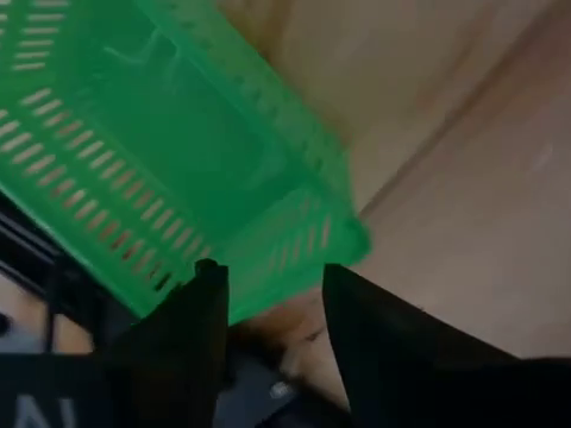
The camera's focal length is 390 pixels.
Give me the in-plane correction for aiming the gripper at the green basket at (108, 101).
Options: left by 0.073 m; up by 0.046 m | right by 0.073 m; up by 0.046 m | right by 0.073 m; down by 0.046 m | left by 0.073 m; down by 0.046 m
Answer:
left by 0.073 m; up by 0.046 m
Forward distance along the approach axis, fingertips to the green basket at (108, 101)?
Options: 0.020 m | 0.010 m | 0.082 m | 0.041 m
Answer:
0.082 m
